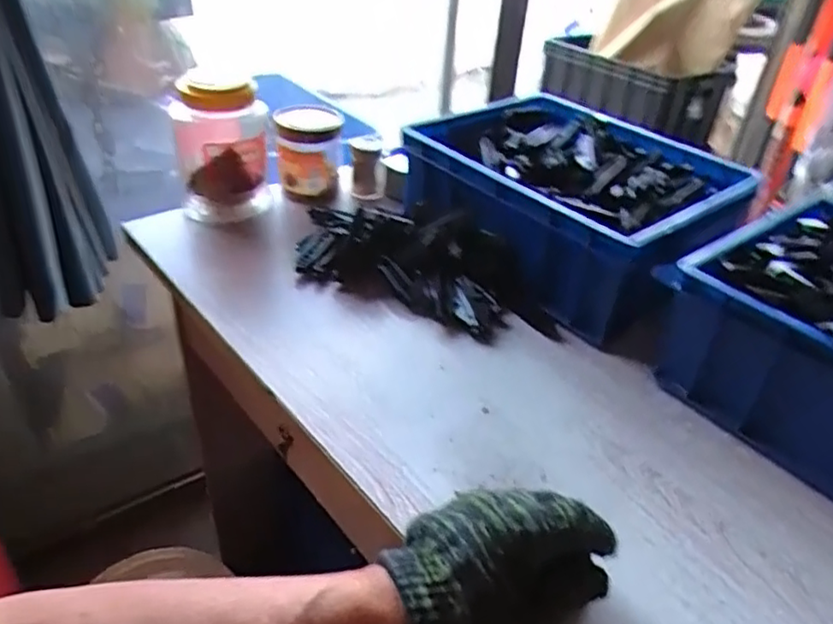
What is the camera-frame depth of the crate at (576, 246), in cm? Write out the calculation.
Opposite edges: (403, 128), (637, 313)
Actual size across the view ≈ 36.9 cm
Size in the image = √((637 − 403)² + (313 − 128)²) = 298 px
Focal length ≈ 630 px
Distance = focal length × actual size / size in the image = 630 × 36.9 / 298 = 78.0 cm
